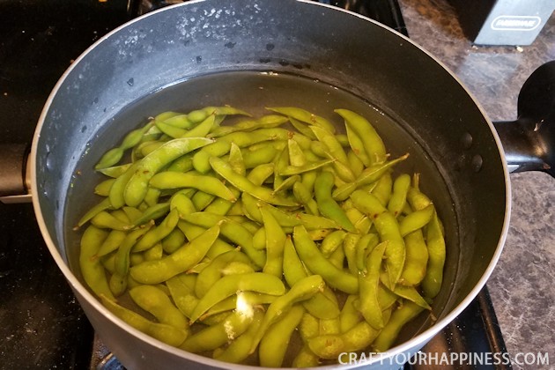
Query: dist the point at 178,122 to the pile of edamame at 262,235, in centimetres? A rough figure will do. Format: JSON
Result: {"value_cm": 12}
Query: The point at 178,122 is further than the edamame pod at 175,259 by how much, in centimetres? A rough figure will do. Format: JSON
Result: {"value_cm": 8}
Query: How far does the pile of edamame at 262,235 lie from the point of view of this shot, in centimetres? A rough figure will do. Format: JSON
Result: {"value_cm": 48}
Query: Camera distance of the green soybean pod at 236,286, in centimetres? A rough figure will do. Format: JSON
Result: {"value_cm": 45}
